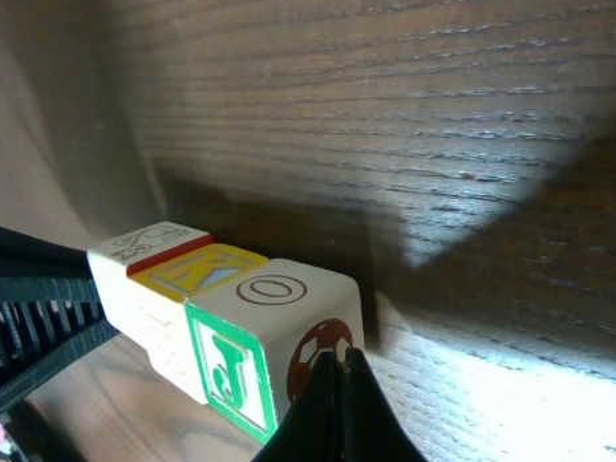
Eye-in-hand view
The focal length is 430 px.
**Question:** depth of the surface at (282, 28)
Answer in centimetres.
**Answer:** Approximately 9.7 centimetres.

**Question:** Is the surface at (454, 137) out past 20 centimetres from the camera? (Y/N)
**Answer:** N

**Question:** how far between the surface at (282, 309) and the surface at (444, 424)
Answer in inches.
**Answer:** It's about 2.0 inches.

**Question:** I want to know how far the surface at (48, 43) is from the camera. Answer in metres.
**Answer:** I'd estimate 0.175 metres.

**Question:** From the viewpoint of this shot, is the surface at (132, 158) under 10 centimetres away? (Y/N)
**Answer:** N

